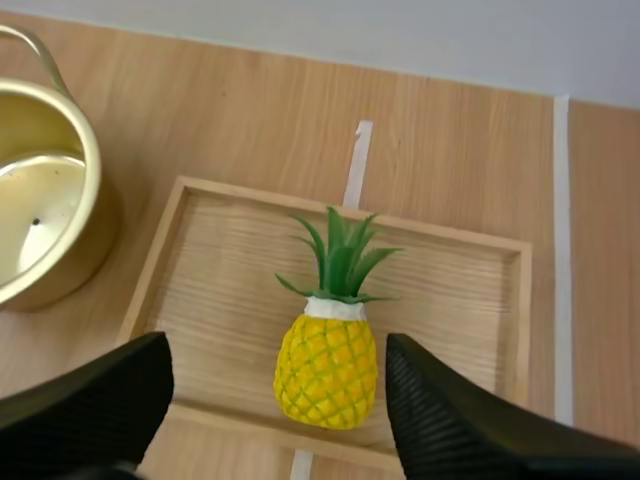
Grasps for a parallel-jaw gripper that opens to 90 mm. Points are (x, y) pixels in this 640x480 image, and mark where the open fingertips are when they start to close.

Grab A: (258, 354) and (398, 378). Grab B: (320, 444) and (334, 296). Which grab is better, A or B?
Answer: A

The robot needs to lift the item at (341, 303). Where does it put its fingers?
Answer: [[276, 313], [390, 330]]

